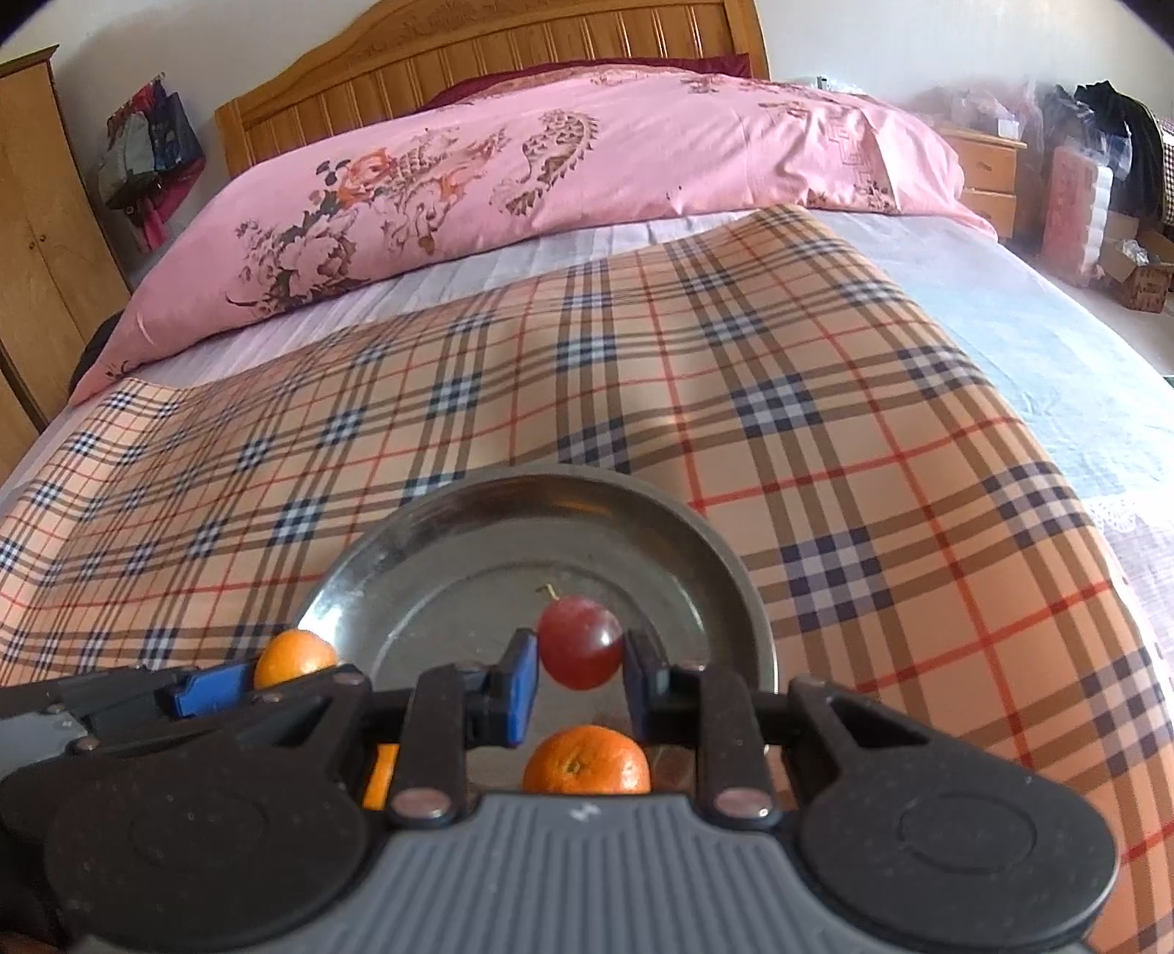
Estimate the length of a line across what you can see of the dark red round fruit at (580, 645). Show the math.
True size ≈ 2.5 cm
Edges: (575, 595), (585, 689)
Apparent size = √((585 - 575)² + (689 - 595)²) = 95 px
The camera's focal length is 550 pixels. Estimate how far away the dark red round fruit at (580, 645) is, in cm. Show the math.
Depth = focal length · true size / apparent size = 550 · 2.5 / 95 = 14.5 cm
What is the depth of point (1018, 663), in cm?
14.5
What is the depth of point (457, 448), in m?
0.338
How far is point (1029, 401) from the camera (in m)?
0.291
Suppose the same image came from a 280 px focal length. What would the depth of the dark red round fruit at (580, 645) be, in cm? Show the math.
Depth = focal length · true size / apparent size = 280 · 2.5 / 95 = 7.4 cm
